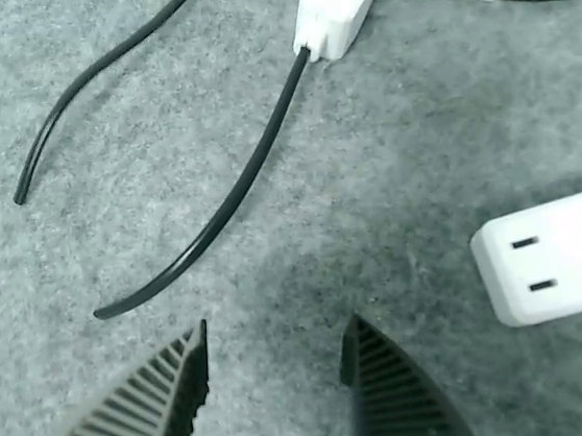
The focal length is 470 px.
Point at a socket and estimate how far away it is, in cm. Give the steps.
Position in the image: (540, 269)
Endpoints: (527, 209), (560, 317)
Span in pixels = sqrt((560 - 527)^2 + (317 - 209)^2) = 113 px
Actual span ≈ 3.0 cm
Depth = focal length * actual span / span in pixels = 470 * 3.0 / 113 = 12.5 cm
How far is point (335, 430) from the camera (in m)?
0.14
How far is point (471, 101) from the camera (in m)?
0.16
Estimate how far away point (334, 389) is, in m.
0.15
